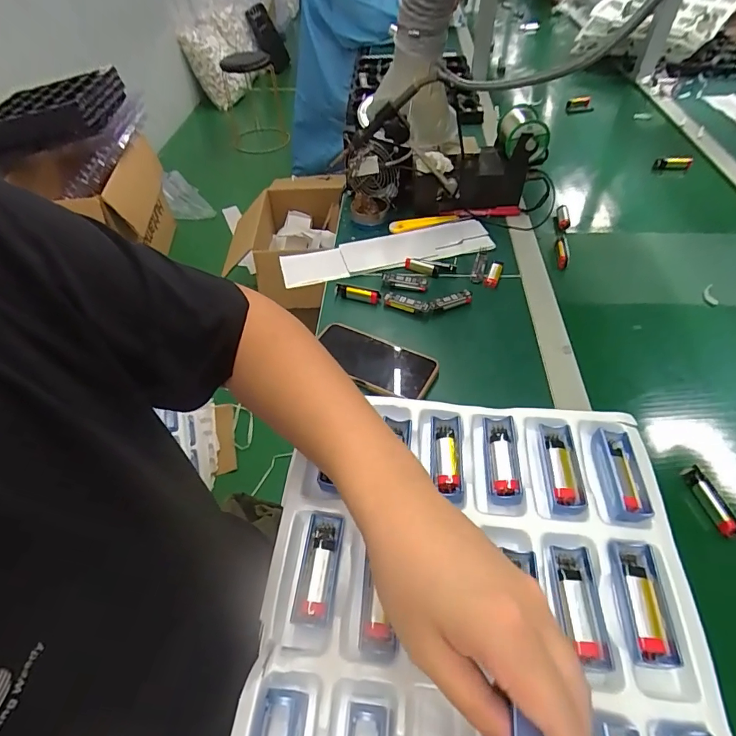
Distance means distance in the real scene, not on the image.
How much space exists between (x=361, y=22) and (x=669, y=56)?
100.2 cm

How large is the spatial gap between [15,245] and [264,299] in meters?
0.19

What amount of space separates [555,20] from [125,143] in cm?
195.0

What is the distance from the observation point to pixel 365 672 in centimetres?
29.7

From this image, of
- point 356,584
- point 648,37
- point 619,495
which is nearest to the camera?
point 356,584

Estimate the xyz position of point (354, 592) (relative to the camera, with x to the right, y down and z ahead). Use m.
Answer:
(-0.010, 0.168, 0.329)

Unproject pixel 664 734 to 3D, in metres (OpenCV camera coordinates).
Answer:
(0.185, 0.229, 0.274)

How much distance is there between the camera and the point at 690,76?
51.80 inches

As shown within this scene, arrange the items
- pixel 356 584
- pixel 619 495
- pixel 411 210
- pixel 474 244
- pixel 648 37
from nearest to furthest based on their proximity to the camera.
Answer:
pixel 356 584
pixel 619 495
pixel 474 244
pixel 411 210
pixel 648 37

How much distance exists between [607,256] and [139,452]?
2.460ft

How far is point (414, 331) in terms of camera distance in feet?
1.99

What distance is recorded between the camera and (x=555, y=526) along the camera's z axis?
1.162 ft

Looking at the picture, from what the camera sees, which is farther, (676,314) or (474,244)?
(474,244)

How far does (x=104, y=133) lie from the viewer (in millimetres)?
1750

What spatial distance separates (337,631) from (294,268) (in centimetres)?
52.3

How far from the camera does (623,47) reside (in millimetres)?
1311

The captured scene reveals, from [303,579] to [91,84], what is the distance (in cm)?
202.6

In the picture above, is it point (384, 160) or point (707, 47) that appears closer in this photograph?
point (384, 160)

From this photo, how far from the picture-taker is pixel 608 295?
72.5 cm

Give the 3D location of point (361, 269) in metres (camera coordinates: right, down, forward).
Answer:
(-0.011, -0.155, 0.696)

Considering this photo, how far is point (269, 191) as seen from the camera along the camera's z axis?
5.496ft

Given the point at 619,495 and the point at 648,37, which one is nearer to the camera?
the point at 619,495

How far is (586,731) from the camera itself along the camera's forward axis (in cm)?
19.0
